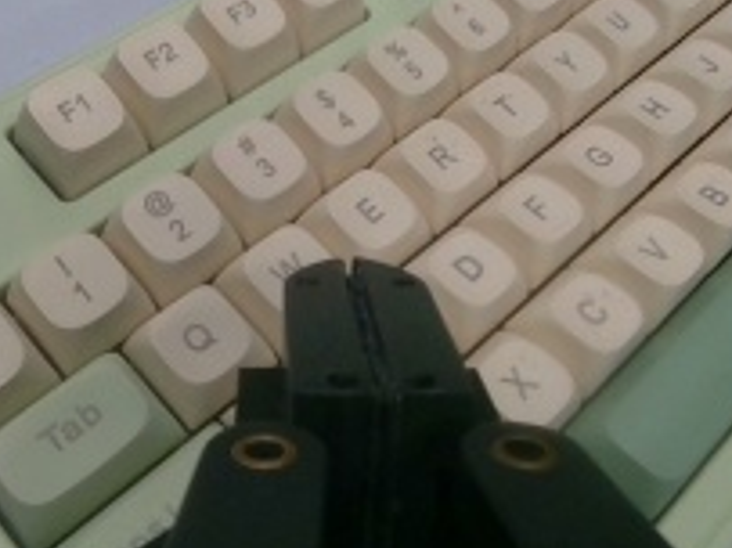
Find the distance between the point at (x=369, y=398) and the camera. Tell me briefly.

About 78 mm from the camera.

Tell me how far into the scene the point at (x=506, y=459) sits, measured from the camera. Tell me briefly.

Looks like 72 mm.

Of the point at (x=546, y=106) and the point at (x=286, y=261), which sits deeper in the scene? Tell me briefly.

The point at (x=546, y=106) sits farther back.

